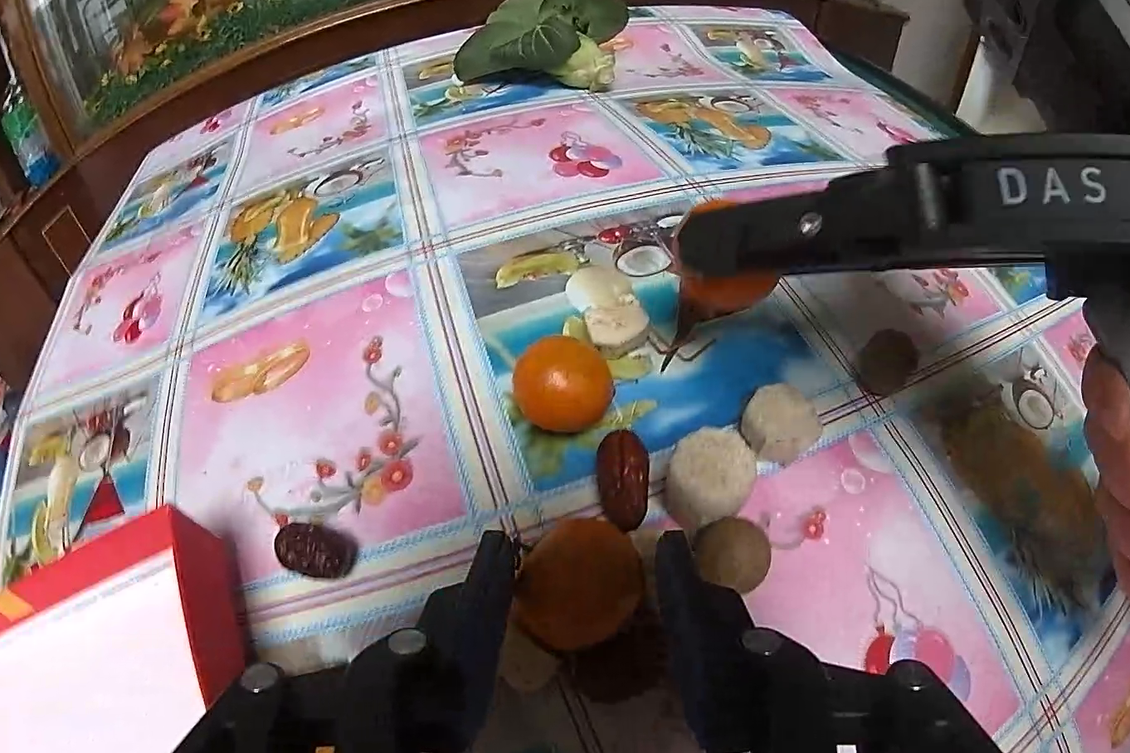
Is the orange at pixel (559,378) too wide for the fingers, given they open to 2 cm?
yep
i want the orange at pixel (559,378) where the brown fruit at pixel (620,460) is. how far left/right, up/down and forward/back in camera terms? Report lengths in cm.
right: 1.8 cm, down: 2.5 cm and back: 0.3 cm
